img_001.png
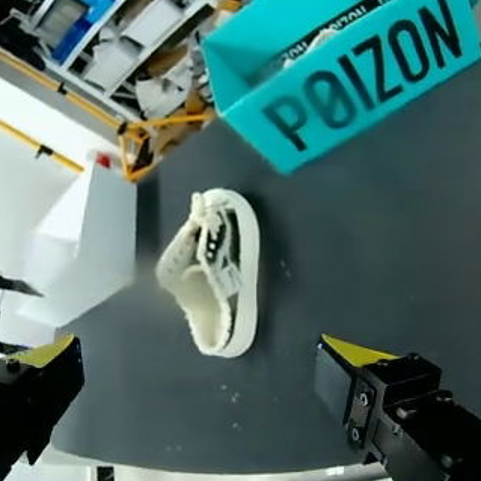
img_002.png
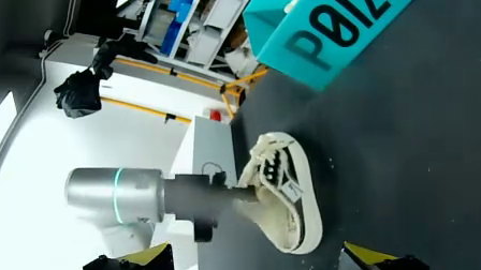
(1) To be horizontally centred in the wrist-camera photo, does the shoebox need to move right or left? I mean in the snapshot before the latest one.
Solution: left
